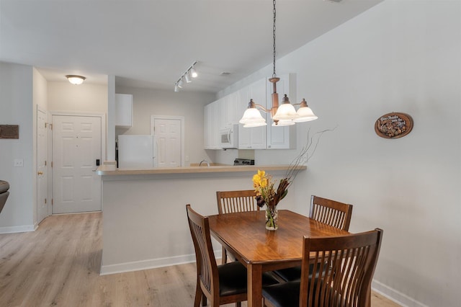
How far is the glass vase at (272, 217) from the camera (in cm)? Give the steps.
Edges: (275, 206), (276, 230)
Actual size ≈ 15.9 cm
Size in pixels = √((276 - 275)² + (230 - 206)²) = 24 px
Focal length ≈ 290 px
Depth = focal length × actual size / size in pixels = 290 × 15.9 / 24 = 192.1 cm
